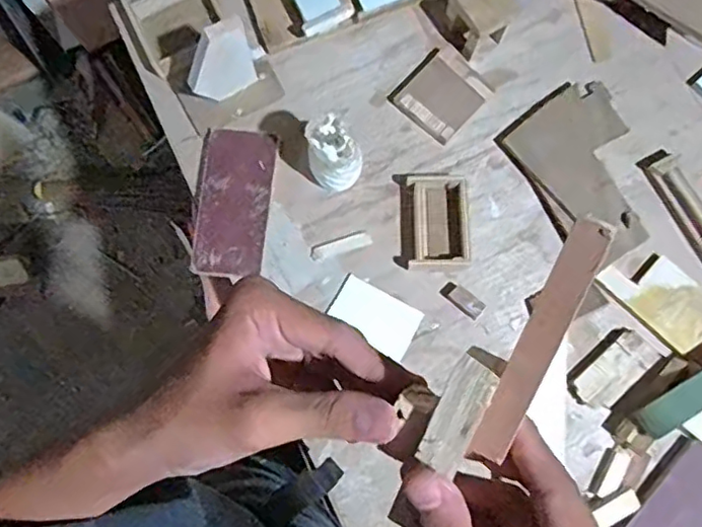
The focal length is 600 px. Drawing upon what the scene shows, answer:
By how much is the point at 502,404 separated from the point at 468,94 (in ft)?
2.071

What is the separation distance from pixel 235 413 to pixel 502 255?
0.576 metres

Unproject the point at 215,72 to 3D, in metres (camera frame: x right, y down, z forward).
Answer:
(-0.165, -0.233, 0.735)

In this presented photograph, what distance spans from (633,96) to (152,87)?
65.1cm

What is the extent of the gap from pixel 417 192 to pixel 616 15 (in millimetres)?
369

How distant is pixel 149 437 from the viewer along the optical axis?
0.264 m

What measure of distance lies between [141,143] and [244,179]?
3.022 ft

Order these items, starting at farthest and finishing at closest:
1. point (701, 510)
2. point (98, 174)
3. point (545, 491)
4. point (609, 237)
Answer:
point (98, 174), point (701, 510), point (545, 491), point (609, 237)

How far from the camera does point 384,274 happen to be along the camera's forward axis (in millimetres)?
769

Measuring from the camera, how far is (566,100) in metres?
0.778

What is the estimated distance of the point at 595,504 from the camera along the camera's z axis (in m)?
0.698

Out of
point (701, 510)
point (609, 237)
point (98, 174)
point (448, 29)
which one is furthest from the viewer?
point (98, 174)

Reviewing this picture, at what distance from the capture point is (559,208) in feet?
2.446

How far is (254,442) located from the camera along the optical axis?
0.847 feet

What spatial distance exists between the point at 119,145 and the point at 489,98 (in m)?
1.121

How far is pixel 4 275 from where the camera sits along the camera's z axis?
1.516m

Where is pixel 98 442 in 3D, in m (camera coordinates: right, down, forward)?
(-0.114, 0.081, 0.274)

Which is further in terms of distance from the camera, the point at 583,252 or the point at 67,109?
the point at 67,109

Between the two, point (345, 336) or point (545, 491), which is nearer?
point (545, 491)

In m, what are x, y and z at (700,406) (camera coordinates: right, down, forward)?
(0.395, 0.162, 0.681)

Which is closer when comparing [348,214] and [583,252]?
[583,252]

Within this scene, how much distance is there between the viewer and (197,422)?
0.260 meters

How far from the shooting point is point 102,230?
157.1cm
